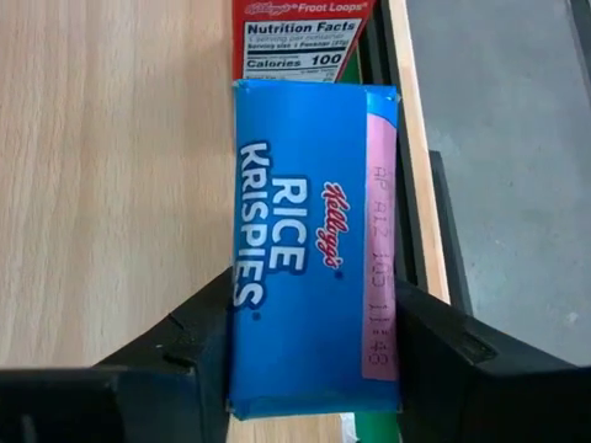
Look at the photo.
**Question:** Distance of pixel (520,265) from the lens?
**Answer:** 45.3 in

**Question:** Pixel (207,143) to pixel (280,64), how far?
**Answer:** 3.6 in

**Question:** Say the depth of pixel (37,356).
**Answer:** 7.2 in

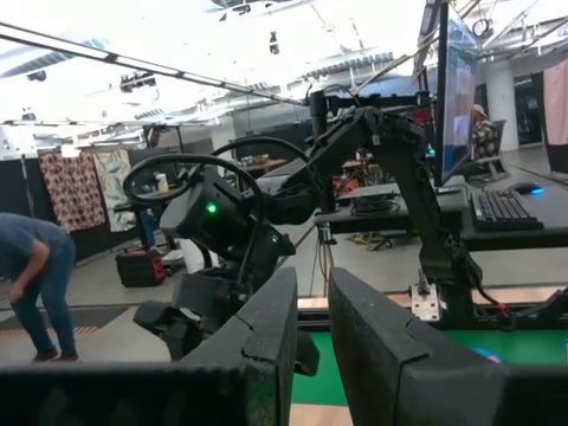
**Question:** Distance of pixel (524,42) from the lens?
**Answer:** 178.3 in

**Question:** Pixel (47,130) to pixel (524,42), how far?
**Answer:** 236.3 in

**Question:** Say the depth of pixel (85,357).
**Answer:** 106.3 in

